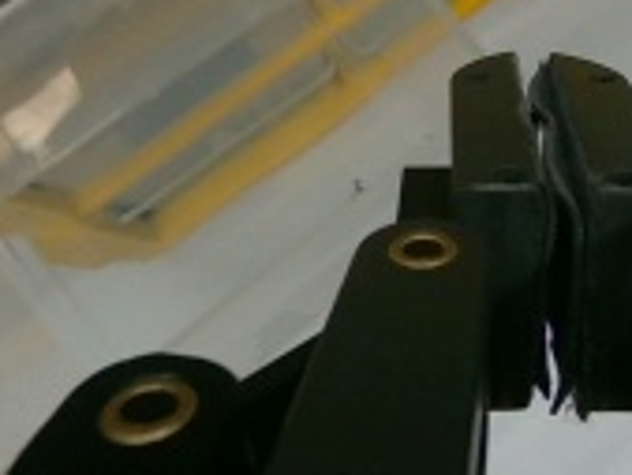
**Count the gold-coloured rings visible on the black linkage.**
There are two gold-coloured rings.

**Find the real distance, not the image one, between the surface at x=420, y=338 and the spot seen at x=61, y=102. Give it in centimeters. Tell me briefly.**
approx 15.6 cm

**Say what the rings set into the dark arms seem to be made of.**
Brass or similar metal

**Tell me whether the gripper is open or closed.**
The gripper is closed, or very nearly so, with only a thin gap between its fingers.

